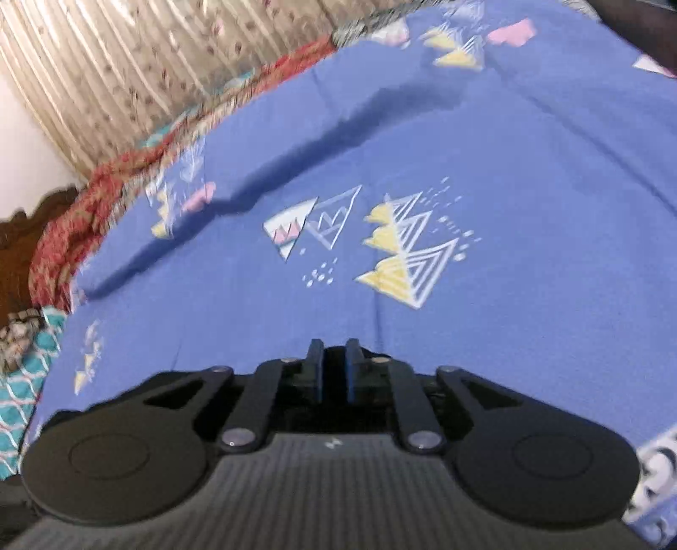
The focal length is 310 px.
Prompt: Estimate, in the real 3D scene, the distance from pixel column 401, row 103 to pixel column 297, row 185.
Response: 0.191 m

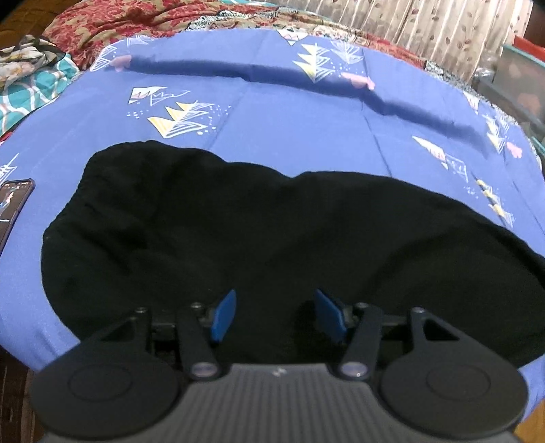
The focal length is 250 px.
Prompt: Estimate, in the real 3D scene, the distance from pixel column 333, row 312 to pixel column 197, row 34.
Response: 0.687 m

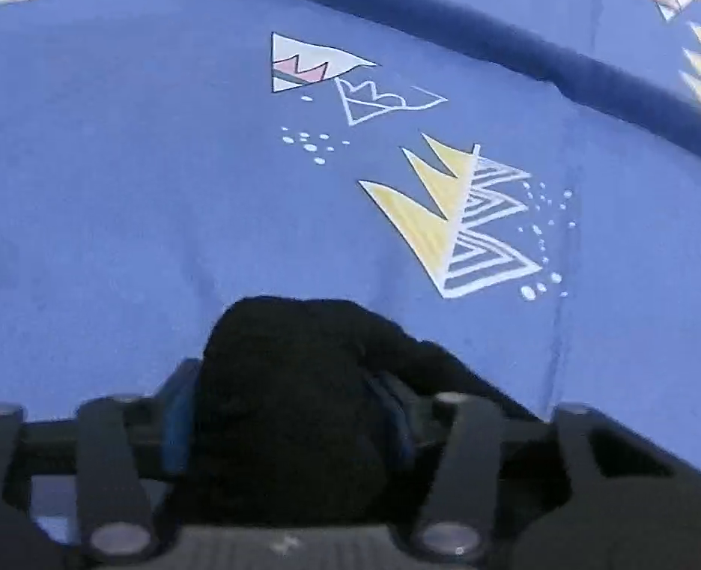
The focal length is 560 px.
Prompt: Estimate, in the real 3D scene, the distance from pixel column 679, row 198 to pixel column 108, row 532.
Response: 0.400 m

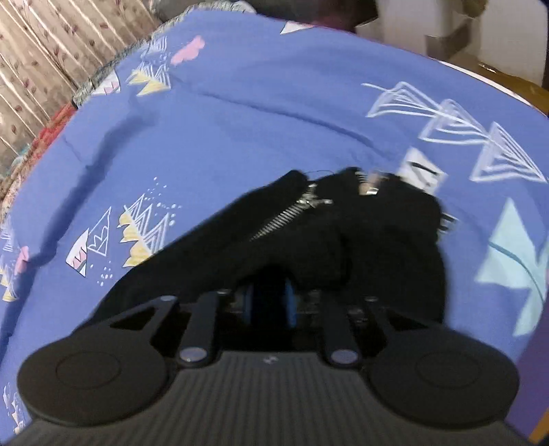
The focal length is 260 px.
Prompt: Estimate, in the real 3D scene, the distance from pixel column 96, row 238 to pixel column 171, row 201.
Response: 0.171 m

